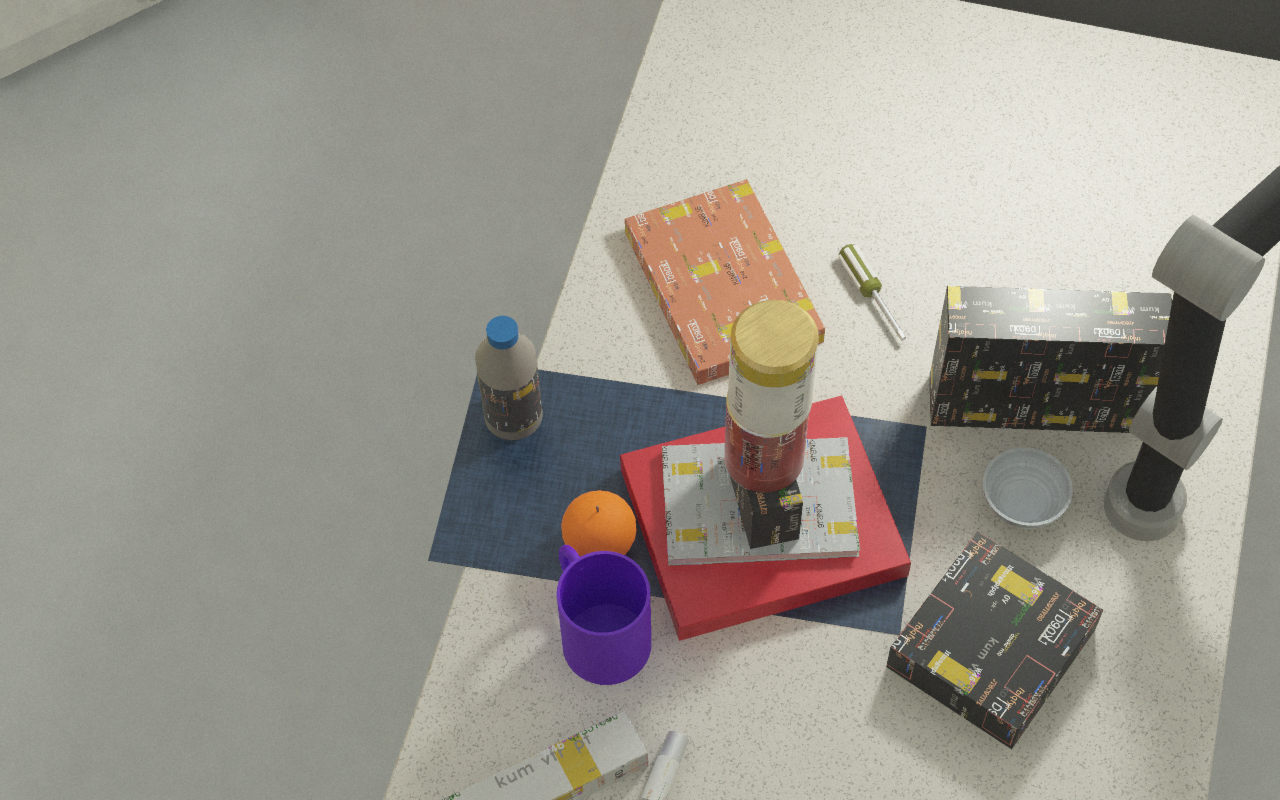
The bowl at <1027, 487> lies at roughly 2.04 metres from the camera.
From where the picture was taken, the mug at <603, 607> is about 1.98 metres away.
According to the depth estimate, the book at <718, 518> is 1.98 metres from the camera.
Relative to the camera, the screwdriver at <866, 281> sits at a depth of 2.15 metres.
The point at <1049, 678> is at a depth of 1.89 metres.
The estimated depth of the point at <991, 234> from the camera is 2.20 metres.
